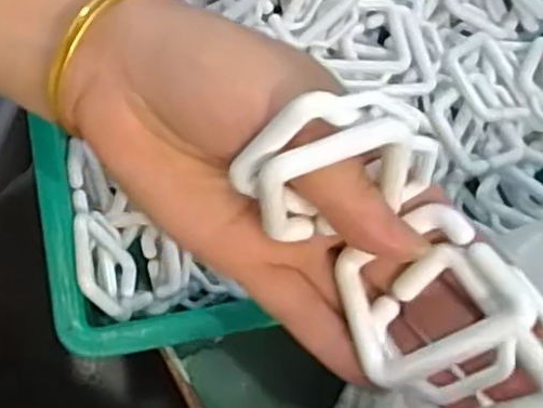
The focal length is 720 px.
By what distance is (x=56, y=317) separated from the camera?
34.6cm

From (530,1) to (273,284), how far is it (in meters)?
0.282

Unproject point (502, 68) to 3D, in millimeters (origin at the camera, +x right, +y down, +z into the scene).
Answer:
(129, -80, 442)

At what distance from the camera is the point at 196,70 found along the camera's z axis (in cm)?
21.9

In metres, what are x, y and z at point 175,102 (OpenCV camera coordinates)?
(-0.030, -0.032, 0.225)

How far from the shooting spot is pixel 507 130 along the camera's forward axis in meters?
0.437

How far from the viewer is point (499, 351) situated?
0.761 feet

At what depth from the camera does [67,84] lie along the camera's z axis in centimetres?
24.1

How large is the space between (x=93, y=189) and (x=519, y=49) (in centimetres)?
26.6

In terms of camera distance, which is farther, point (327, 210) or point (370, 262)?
point (370, 262)

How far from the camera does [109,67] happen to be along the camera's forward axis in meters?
0.232

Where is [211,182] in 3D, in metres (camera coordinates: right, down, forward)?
(-0.021, -0.007, 0.245)

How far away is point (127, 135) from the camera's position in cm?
23.7

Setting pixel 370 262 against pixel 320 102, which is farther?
pixel 370 262

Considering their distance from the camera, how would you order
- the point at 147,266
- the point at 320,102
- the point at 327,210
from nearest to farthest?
the point at 320,102 < the point at 327,210 < the point at 147,266

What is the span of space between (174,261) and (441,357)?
0.592 feet

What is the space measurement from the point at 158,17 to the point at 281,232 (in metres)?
0.079

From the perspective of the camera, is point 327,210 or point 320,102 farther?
point 327,210

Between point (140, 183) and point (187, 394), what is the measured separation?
0.219 metres

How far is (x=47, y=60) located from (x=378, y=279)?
0.135 m

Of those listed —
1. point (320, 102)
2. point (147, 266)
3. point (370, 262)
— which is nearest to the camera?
point (320, 102)

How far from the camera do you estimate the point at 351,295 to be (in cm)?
25.3

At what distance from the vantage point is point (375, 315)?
0.254m
